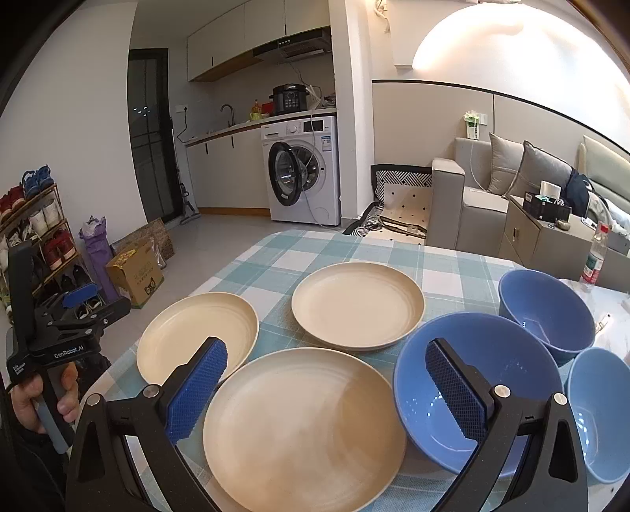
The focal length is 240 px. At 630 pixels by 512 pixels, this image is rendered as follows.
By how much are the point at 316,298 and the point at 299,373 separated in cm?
14.7

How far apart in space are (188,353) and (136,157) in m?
2.485

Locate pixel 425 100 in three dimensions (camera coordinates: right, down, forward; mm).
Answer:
(808, -1389, 1466)

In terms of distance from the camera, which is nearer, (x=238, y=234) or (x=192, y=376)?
(x=192, y=376)

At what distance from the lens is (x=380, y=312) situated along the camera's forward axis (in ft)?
1.147

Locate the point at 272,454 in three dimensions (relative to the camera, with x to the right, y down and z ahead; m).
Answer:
(-0.051, 0.174, 0.178)

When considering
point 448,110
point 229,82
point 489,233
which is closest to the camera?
point 489,233

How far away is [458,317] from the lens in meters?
0.214

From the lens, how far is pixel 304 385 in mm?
247

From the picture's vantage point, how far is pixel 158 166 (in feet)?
6.260

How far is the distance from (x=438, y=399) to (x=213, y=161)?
256.6 cm

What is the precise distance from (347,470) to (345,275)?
1.029 feet

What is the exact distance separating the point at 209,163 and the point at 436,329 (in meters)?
2.574

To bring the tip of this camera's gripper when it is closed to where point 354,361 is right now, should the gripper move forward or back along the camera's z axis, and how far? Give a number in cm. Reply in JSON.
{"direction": "forward", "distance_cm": 12.2}

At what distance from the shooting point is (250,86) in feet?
6.361

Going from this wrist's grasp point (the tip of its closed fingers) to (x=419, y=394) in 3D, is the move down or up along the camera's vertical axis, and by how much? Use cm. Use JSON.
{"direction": "down", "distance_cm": 7.8}

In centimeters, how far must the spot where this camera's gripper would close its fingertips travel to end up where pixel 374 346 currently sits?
15.7

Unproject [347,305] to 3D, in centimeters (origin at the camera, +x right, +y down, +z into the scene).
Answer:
(3.3, 5.1, 37.0)

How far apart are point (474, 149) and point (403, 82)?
79.5 cm

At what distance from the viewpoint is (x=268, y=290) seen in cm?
42.0

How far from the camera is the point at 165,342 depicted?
0.304m

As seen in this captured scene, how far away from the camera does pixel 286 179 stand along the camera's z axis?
1708 millimetres

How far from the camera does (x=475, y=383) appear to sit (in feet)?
0.218

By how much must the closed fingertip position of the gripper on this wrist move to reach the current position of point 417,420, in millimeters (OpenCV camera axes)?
(82, 98, 49)

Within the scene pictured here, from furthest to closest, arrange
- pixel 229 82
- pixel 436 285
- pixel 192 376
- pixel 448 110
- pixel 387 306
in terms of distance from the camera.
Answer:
pixel 229 82 > pixel 448 110 > pixel 436 285 > pixel 387 306 > pixel 192 376

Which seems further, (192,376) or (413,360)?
(413,360)

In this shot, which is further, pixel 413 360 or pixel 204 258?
pixel 204 258
